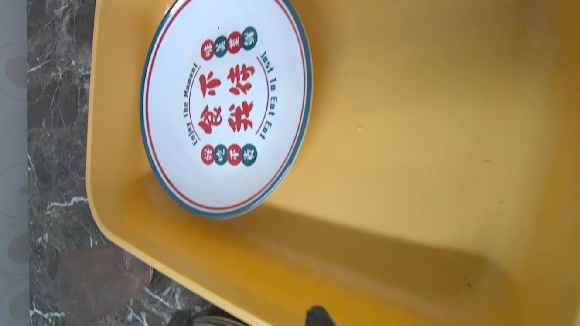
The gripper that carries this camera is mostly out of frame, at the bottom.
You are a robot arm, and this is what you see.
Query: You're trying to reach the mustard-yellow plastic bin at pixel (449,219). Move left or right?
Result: right
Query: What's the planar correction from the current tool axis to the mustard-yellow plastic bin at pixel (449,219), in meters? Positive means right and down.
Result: [0.127, 0.029]
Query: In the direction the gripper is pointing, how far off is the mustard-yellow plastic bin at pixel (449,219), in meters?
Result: 0.086
